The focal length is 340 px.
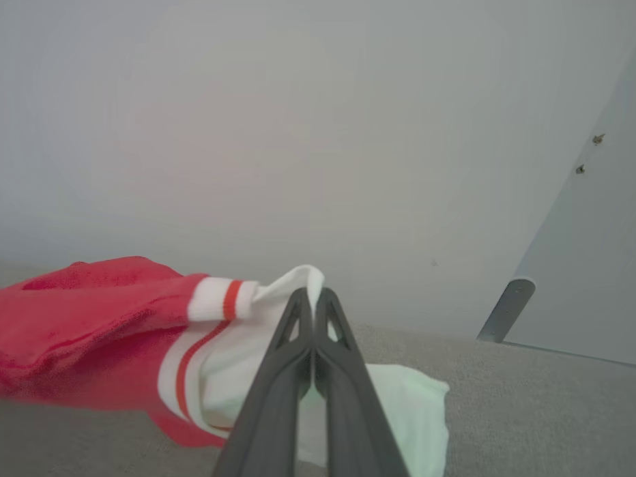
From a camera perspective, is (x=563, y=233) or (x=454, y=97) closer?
(x=454, y=97)

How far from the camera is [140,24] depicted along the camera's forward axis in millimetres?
318

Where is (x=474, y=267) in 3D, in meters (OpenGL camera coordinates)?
(0.201, -0.037, -0.442)

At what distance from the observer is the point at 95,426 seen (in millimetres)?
229

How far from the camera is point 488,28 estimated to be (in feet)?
0.944

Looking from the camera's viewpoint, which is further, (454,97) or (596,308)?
(596,308)

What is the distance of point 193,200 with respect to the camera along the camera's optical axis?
435 mm

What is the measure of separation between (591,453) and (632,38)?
338 millimetres

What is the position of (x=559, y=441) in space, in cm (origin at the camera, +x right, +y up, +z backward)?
(18.3, -15.4, -25.5)

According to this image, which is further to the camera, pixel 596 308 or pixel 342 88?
pixel 596 308

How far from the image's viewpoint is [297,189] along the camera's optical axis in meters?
0.406

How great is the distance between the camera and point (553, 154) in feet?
1.130

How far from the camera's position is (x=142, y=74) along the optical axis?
34.7 centimetres

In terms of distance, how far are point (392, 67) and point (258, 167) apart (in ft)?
0.582

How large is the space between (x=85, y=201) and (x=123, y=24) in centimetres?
25.1

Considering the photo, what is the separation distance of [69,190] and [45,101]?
0.123m

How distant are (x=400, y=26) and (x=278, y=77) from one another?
121 millimetres

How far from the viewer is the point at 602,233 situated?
1.327ft

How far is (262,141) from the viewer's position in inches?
14.81

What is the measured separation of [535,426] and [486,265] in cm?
21.3

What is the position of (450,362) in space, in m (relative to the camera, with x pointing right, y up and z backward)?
(0.117, -0.110, -0.302)
